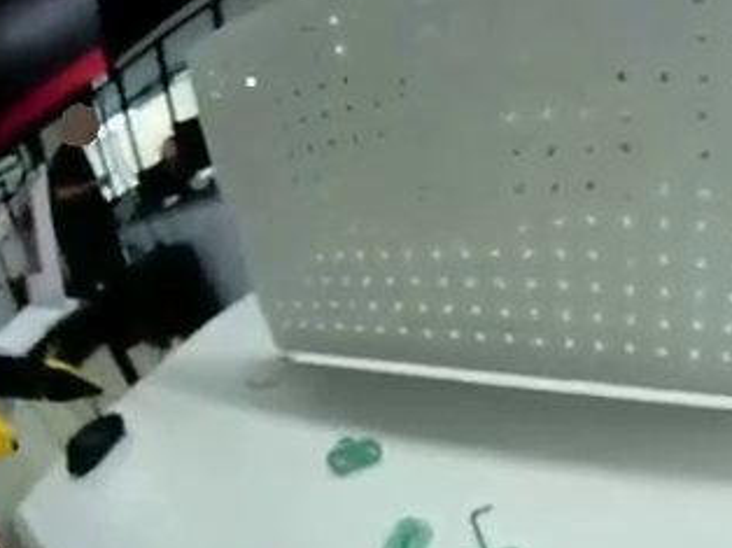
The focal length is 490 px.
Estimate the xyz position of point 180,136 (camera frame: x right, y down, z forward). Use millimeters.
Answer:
(-1203, -890, 2906)

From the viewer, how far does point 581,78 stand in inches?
11.02

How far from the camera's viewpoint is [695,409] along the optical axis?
0.318 m

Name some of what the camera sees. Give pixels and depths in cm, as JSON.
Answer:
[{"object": "pegboard", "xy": [660, 145], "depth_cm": 26.8}]

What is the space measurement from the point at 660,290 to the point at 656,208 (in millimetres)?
63

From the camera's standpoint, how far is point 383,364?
49.6 cm

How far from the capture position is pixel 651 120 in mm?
265

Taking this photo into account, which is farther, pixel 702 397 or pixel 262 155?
pixel 262 155

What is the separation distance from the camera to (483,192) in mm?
355

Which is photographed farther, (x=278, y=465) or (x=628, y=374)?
(x=278, y=465)

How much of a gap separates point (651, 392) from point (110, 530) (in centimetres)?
51.5

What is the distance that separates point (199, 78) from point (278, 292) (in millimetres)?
247

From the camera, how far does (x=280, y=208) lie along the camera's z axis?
476mm

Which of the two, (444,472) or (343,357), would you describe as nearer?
(444,472)

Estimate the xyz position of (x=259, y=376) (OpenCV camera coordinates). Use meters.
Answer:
(-0.128, 0.114, 0.566)

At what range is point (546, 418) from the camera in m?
0.365

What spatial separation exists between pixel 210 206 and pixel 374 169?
7.774 ft

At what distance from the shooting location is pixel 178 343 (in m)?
2.736
